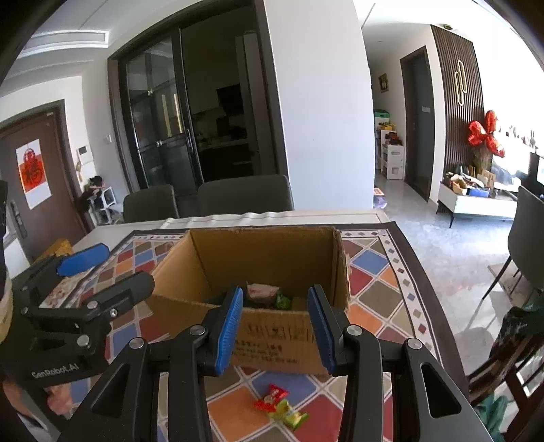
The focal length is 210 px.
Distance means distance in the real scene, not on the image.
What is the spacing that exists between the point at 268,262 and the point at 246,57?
1609 millimetres

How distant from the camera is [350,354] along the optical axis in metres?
0.067

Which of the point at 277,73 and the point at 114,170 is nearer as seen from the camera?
the point at 277,73

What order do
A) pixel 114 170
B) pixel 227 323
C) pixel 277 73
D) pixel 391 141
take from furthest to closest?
pixel 391 141
pixel 114 170
pixel 277 73
pixel 227 323

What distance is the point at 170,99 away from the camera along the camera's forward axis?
1303 millimetres

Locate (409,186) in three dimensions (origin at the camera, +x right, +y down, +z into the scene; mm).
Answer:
(2096, -742, 2739)

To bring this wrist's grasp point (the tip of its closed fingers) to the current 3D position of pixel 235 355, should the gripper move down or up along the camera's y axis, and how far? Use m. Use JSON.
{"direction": "down", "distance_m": 0.118}

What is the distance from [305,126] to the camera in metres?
1.199

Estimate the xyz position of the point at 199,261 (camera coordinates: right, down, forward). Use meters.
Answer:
(-0.132, 0.048, 0.350)

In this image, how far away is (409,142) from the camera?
2.575 meters

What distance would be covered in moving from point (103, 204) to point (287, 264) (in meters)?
2.236

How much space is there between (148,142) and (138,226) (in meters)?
1.244

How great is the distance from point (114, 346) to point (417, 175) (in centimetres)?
363.6

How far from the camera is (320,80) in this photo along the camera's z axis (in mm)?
1019

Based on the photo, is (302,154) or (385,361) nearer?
(385,361)

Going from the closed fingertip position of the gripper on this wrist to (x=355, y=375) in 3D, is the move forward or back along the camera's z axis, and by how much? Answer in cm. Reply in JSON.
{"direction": "back", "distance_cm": 7.6}

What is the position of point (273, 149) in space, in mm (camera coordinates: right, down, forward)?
(-11, -591, 1373)

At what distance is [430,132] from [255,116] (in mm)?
2330

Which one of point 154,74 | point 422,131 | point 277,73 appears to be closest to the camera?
point 277,73

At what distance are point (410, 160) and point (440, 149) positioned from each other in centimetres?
105.1

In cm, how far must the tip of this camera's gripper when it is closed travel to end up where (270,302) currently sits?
21.6

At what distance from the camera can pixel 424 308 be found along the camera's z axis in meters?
0.286

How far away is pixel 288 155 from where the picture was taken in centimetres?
131.6

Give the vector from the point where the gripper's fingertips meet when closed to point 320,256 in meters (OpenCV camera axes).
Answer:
(0.064, -0.005, 0.171)

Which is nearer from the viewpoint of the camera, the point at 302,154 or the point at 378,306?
the point at 378,306

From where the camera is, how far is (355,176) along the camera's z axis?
4.317ft

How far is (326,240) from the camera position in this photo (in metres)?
0.286
